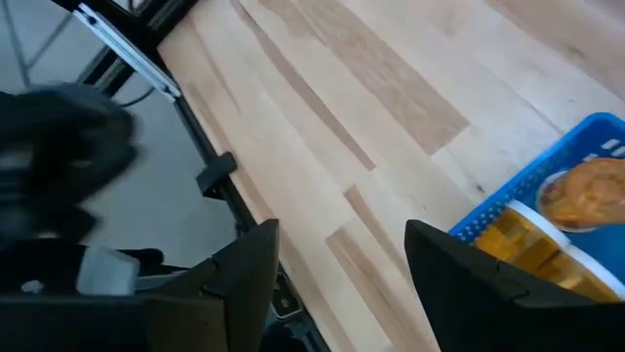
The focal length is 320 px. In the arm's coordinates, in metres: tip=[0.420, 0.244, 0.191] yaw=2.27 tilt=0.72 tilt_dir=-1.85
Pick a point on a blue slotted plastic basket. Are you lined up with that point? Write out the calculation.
Blue slotted plastic basket: at (596, 140)
Spot straight below the gripper: (422, 245)
Offset right in the picture ≈ 0.123 m
Offset up in the picture ≈ 0.069 m
Picture right, in the arm's axes = (cos(yaw), sin(yaw)) = (cos(2.27), sin(2.27)) = (-0.644, 0.765)
Picture up, in the arm's axes = (-sin(yaw), cos(yaw)) = (-0.765, -0.644)
Move = offset right × picture right + offset up × picture up = 0.123 × (-0.644, 0.765) + 0.069 × (-0.765, -0.644) = (-0.132, 0.050) m
New position = tip + move = (0.420, 0.244) + (-0.132, 0.050) = (0.288, 0.294) m
Distance to move = √((-0.132)² + 0.050²) = 0.141 m
Lined up (within 0.02 m)? 0.141 ≥ 0.02, so no
